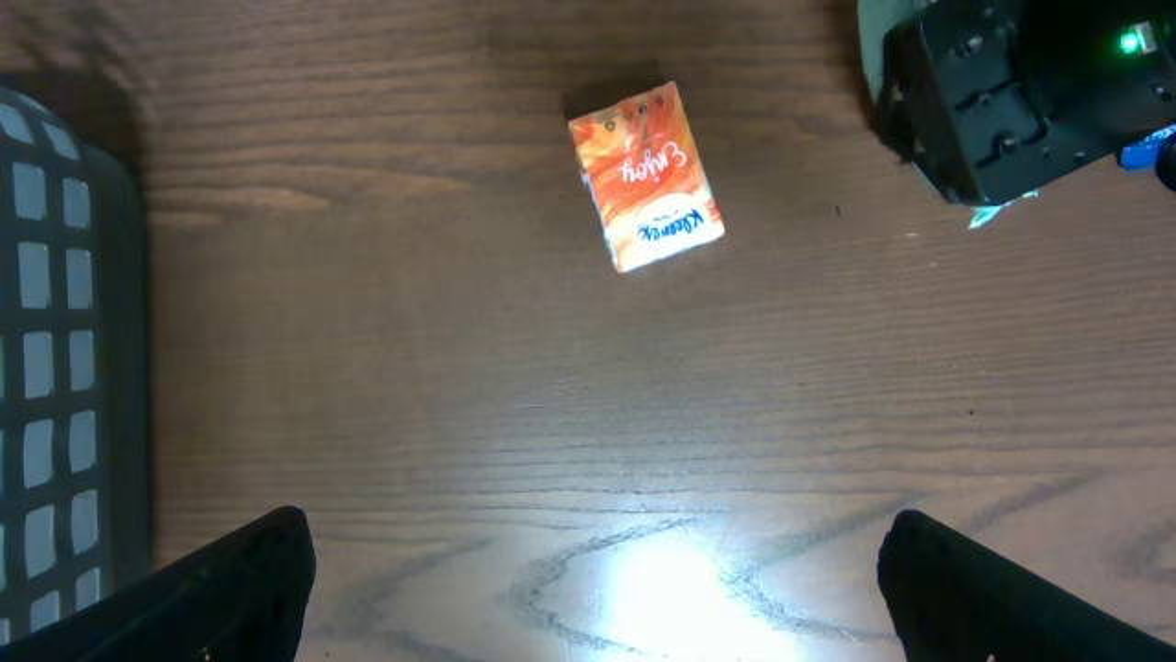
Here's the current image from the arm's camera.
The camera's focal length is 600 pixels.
Q1. How far does the orange packet extend at its longest (cm)? Digits only.
A1. 7.3

Q2. Quick one: is the orange packet under 2.2 centimetres wide? Reply YES or NO.
A2. NO

